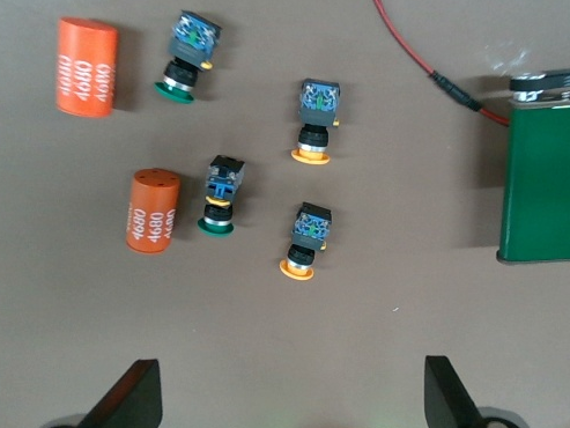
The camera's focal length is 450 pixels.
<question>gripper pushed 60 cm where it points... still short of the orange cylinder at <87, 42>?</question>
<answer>no</answer>
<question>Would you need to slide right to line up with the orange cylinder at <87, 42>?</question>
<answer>no</answer>
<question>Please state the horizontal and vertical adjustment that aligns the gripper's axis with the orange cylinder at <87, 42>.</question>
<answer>left by 19.5 cm and up by 17.8 cm</answer>
